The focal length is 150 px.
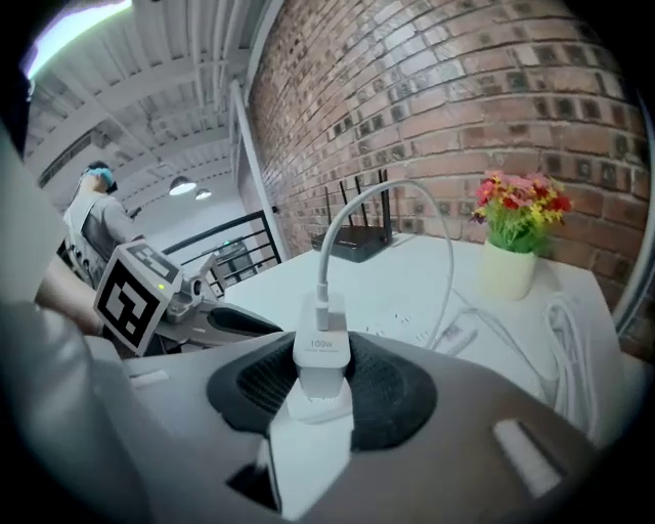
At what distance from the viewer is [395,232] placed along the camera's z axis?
52.6cm

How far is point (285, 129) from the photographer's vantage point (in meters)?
0.862

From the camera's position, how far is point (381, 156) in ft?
1.475

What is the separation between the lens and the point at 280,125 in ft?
2.879

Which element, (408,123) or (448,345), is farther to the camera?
(408,123)

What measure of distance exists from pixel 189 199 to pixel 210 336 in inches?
208.72

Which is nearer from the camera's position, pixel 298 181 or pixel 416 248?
pixel 416 248

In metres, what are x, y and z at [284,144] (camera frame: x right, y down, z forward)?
(-0.316, -0.827, 0.960)

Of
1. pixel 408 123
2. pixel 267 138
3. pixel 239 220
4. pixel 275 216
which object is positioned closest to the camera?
pixel 408 123

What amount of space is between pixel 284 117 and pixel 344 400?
1325mm

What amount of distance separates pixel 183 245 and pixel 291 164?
1.349m

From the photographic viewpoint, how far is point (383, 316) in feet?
0.713

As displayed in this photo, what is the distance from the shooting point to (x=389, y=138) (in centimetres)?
39.5

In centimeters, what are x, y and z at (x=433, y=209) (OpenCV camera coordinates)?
(31.0, -14.1, 38.7)

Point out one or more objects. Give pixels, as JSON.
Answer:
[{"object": "white charger", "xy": [320, 353]}]

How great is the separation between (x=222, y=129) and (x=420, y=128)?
3523 millimetres

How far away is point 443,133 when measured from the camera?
0.266 m

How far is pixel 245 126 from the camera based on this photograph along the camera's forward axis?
3.751 ft
